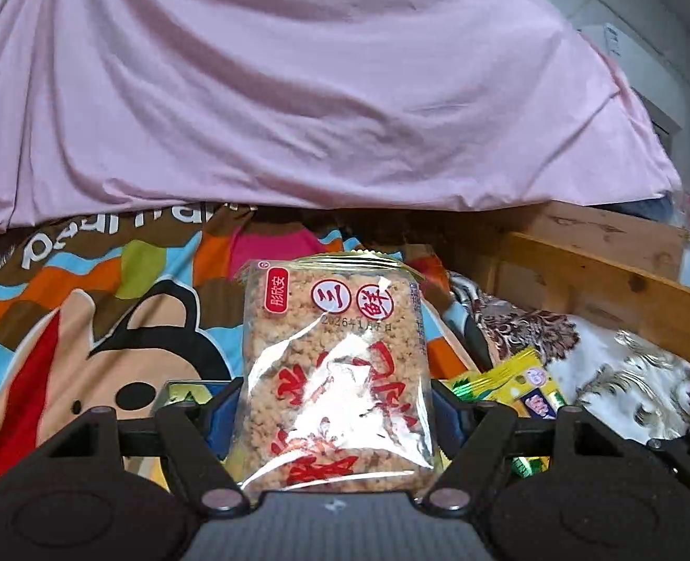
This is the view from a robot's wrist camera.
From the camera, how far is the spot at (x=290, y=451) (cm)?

12.0 centimetres

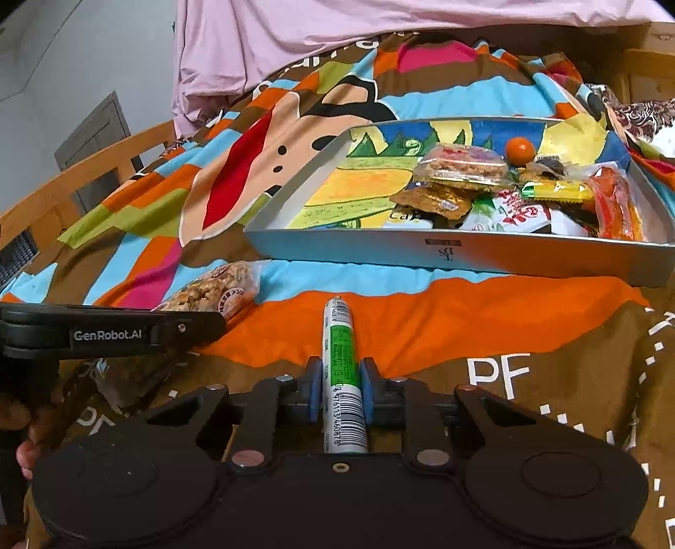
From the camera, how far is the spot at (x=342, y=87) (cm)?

44.5 centimetres

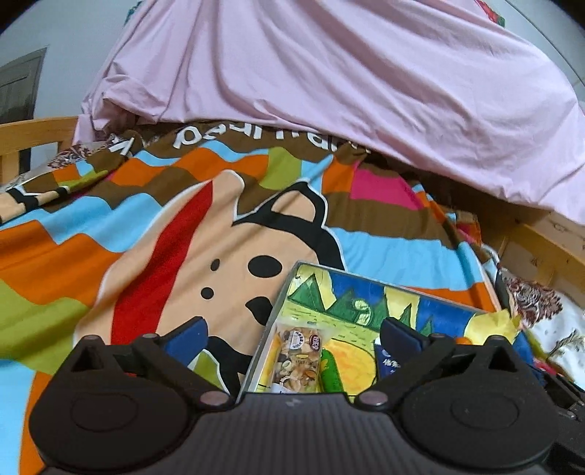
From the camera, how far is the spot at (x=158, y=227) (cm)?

26.0 centimetres

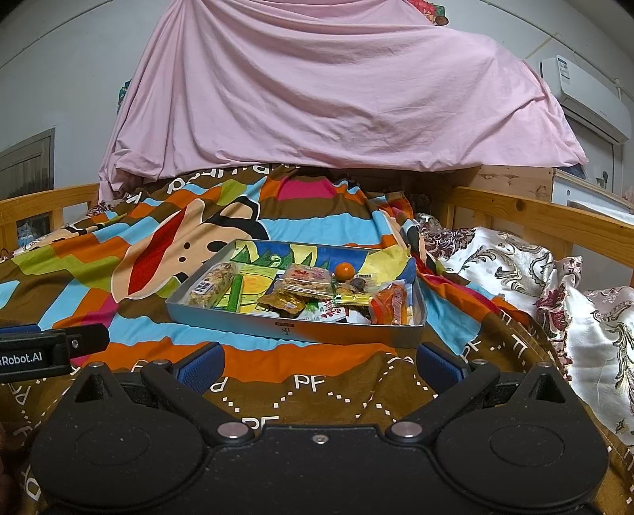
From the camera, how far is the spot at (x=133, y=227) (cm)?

52.0 centimetres

